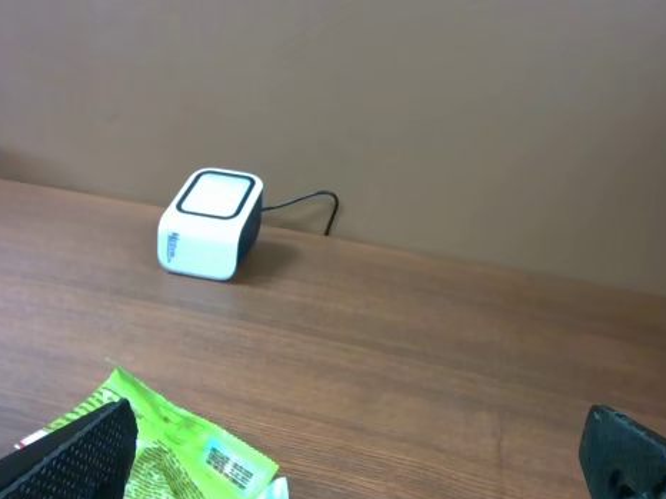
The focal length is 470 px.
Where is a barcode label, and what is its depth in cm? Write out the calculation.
Location: (222, 462)
Edge pixels: (209, 451), (251, 483)
Apparent size = √((251 − 209)² + (483 − 451)²) = 53 px
True size ≈ 3.1 cm
Depth = focal length × true size / apparent size = 470 × 3.1 / 53 = 27.5 cm
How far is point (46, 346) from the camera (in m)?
0.374
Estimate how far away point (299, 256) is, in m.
0.577
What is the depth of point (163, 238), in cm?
48.7
